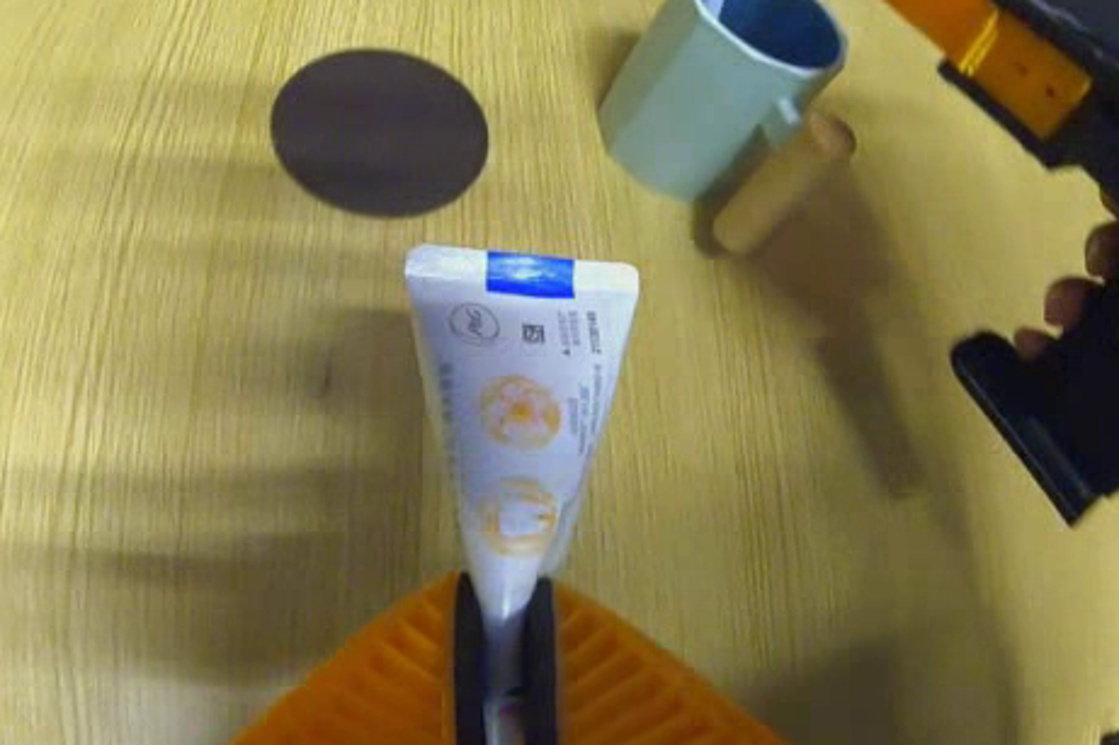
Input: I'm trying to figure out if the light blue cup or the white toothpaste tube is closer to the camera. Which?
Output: The white toothpaste tube
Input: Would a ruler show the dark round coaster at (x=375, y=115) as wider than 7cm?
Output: Yes
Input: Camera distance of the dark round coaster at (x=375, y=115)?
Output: 33.5cm
